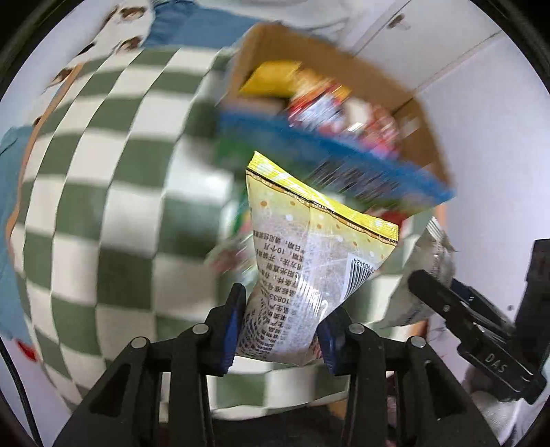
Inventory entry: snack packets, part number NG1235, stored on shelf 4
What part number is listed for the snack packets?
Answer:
The part number listed is NG1235.
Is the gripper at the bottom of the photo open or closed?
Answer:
Closed around a packet
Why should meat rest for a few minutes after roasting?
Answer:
Resting lets the juices settle back into the meat so it stays moist when cut.
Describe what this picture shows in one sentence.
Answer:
A black gripper holds a shiny snack packet above a table with a green and white checkered cloth, with an open box of colourful packets behind it and another gripper at the right.
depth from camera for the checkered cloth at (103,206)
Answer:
about 19.8 cm
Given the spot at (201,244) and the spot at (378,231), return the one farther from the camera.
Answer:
the spot at (201,244)
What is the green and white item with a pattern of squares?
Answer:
A checkered cloth
